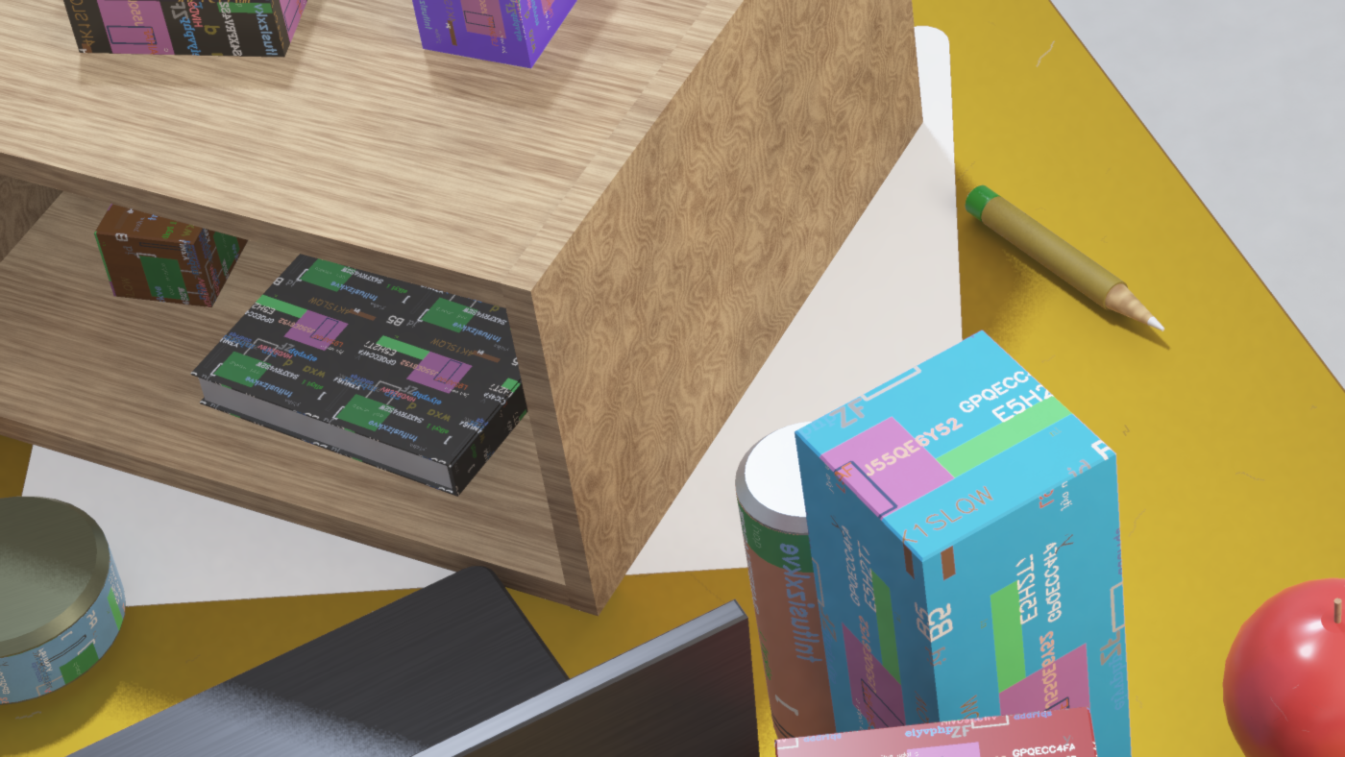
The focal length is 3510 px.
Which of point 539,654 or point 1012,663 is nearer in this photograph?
point 1012,663

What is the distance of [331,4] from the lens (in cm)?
136.0

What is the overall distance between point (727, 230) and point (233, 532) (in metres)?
0.232

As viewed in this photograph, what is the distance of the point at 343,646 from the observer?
4.379 feet

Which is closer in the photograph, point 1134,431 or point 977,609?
point 977,609

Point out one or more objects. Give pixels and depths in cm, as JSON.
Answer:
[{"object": "marker", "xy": [1056, 255], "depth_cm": 144.1}]

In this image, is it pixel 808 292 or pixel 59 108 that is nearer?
pixel 59 108

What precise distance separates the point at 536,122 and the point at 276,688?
235 millimetres

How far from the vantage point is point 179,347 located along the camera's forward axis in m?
1.467

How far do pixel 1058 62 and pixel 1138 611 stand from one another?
1.066ft

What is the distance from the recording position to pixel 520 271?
1.235m

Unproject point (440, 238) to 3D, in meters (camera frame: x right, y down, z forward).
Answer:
(-0.083, -0.050, 1.254)

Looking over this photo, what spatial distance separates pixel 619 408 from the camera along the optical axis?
131.7 cm

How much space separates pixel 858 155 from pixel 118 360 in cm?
32.1

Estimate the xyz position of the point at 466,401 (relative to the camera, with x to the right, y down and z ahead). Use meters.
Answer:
(-0.082, 0.009, 1.396)

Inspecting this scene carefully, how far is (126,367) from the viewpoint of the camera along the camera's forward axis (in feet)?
4.795

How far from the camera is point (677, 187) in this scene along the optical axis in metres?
1.317

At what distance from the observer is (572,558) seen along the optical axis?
1.327 metres
